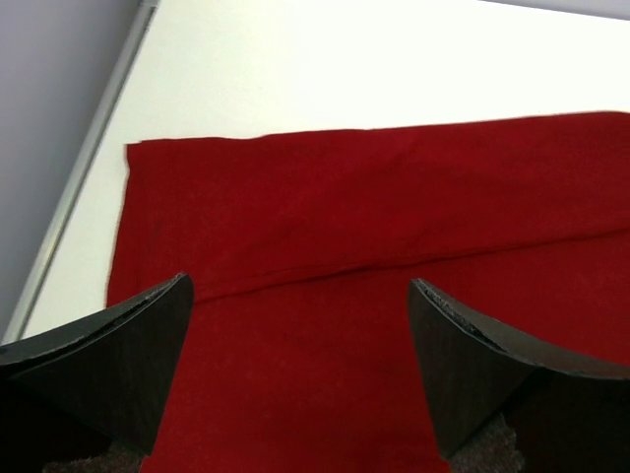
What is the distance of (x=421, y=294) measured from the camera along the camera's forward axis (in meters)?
0.133

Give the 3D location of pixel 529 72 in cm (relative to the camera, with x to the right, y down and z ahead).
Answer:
(17.9, -13.8, 31.7)

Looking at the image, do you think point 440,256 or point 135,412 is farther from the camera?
point 440,256

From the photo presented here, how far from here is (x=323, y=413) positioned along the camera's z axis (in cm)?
25.2

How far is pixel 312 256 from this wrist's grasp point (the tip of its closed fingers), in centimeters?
12.7

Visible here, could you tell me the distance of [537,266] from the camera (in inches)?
10.67

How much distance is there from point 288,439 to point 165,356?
0.524 feet

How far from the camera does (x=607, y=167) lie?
27.9 centimetres

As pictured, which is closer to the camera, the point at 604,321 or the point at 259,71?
the point at 604,321

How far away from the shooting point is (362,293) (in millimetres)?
272

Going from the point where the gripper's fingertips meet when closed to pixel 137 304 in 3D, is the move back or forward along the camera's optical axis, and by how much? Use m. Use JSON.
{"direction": "back", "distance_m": 0.040}

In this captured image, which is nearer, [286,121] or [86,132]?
[286,121]

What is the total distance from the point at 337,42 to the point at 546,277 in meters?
0.253

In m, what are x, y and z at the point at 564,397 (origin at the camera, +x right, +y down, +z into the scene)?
(0.037, 0.024, 0.057)

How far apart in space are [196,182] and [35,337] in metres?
0.220

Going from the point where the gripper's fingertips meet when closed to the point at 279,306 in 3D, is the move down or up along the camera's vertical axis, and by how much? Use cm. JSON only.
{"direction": "down", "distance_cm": 3.0}

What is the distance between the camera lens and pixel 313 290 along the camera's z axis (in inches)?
10.78

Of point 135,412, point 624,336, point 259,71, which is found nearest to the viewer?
point 135,412

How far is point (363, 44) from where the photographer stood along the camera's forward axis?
0.332 metres

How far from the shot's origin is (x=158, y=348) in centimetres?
11.7

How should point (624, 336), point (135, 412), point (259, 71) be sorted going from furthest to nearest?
point (259, 71), point (624, 336), point (135, 412)

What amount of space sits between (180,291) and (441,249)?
0.195 meters

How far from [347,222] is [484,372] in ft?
0.666

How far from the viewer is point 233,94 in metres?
0.326

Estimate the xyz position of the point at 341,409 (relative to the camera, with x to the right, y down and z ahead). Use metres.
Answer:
(0.018, 0.112, 0.253)

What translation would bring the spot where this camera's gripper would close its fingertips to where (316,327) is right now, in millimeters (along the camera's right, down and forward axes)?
(8, 44, 118)

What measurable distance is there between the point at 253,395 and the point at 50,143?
0.272 m
